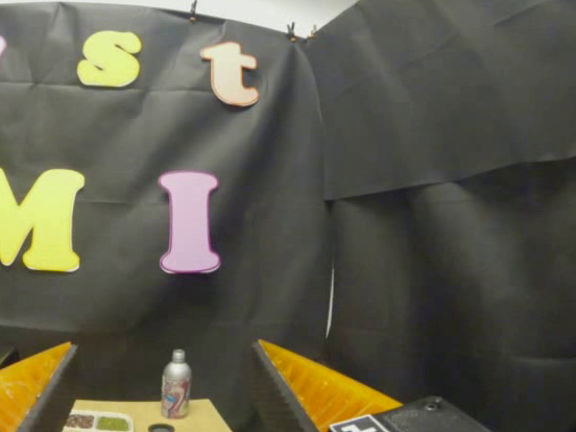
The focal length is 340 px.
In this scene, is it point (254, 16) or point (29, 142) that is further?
point (254, 16)

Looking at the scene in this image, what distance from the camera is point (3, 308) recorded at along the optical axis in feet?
1.824

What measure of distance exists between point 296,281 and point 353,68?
0.732 m

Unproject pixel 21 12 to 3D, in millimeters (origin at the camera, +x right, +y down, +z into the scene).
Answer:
(-751, -776, 625)

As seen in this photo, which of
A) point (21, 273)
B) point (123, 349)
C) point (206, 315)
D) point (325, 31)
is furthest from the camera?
point (325, 31)

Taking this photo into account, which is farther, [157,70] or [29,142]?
[157,70]

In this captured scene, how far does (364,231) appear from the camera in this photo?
87.4 cm

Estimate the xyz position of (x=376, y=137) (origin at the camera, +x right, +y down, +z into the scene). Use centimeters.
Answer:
(25.0, -23.0, 86.7)

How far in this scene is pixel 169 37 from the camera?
0.905m

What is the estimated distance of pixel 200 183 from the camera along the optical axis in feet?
2.807

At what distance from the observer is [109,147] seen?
75.7 centimetres

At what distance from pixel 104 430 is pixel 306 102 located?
3.785 feet

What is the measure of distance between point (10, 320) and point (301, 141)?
0.989 m

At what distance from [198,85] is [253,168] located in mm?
329

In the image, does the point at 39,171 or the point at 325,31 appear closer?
the point at 39,171

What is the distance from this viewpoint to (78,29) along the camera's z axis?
0.747 metres

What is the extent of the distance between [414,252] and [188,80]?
0.806 metres

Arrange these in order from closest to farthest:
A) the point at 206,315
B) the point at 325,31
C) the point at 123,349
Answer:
the point at 123,349 < the point at 206,315 < the point at 325,31

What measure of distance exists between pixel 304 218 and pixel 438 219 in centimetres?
40.0

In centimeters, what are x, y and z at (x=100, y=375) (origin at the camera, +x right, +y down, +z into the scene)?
(-43.2, 46.8, 66.2)

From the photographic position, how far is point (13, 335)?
1.829ft

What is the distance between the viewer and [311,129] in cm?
104.3

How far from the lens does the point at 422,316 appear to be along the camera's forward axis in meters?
0.698
